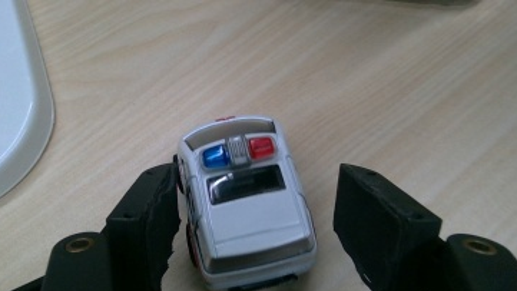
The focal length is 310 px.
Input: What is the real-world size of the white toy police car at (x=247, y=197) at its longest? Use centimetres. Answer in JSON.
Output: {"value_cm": 5.6}
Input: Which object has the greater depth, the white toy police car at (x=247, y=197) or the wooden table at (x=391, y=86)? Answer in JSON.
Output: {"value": "wooden table"}
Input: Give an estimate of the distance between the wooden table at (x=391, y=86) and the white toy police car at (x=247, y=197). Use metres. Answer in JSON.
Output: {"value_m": 0.095}
